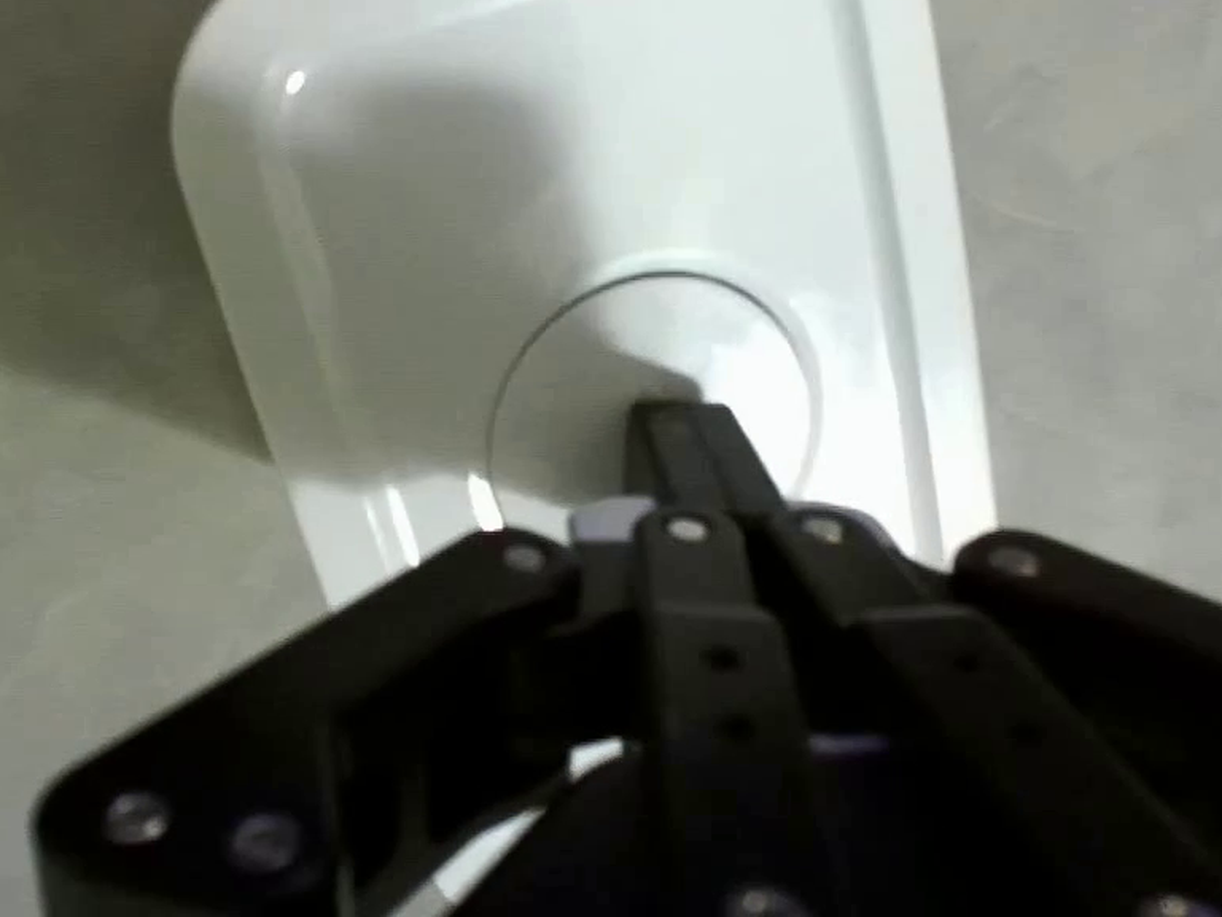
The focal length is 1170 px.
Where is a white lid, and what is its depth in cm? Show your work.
Location: (564, 91)
Opposite edges: (214, 278), (952, 173)
Apparent size = sqrt((952 - 214)^2 + (278 - 173)^2) = 745 px
Real size: about 11.1 cm
Distance from the camera = focal length * real size / apparent size = 1170 * 11.1 / 745 = 17.4 cm
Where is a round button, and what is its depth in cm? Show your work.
Location: (662, 338)
Opposite edges: (492, 420), (801, 368)
Apparent size = sqrt((801 - 492)^2 + (420 - 368)^2) = 313 px
Real size: about 4.9 cm
Distance from the camera = focal length * real size / apparent size = 1170 * 4.9 / 313 = 18.3 cm
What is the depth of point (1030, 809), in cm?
7.9
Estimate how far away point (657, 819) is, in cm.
7.8
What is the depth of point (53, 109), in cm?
29.3
